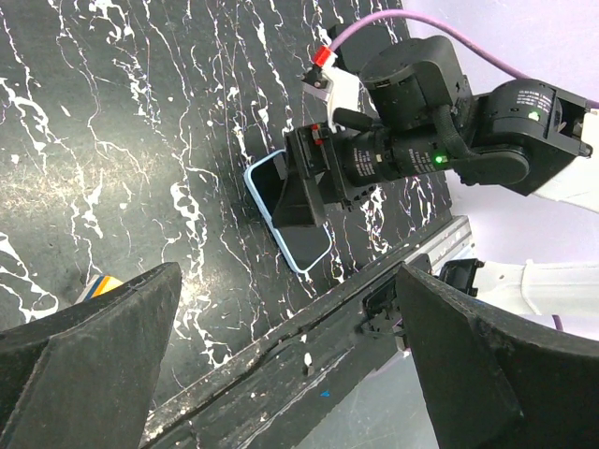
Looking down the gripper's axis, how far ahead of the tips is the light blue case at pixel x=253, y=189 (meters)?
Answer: Around 0.233 meters forward.
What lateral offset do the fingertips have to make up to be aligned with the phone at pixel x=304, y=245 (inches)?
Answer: Looks like 0.7 inches right.
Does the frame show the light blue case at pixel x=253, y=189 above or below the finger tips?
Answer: The light blue case at pixel x=253, y=189 appears above the finger tips in the frame.
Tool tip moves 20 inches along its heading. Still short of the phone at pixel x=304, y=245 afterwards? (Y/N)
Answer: N
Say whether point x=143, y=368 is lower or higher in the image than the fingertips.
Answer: Point x=143, y=368 is lower in the image.
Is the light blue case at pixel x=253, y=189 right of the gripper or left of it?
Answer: From what I can see, left.
